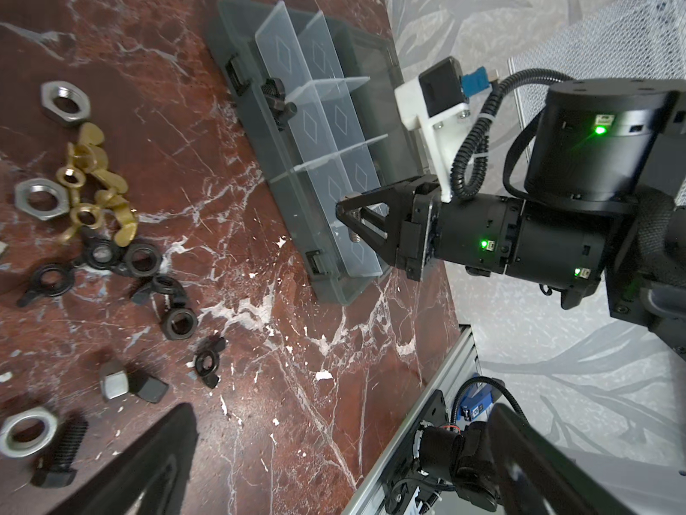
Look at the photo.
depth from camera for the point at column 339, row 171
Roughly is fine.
approximately 33 centimetres

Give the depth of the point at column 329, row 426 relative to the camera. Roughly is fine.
approximately 35 centimetres

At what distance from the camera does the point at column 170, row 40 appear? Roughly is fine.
approximately 26 centimetres

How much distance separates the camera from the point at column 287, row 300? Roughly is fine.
approximately 32 centimetres

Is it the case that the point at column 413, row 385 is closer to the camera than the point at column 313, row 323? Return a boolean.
false

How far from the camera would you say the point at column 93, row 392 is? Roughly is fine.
approximately 20 centimetres

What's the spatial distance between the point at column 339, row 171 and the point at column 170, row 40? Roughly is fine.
approximately 19 centimetres

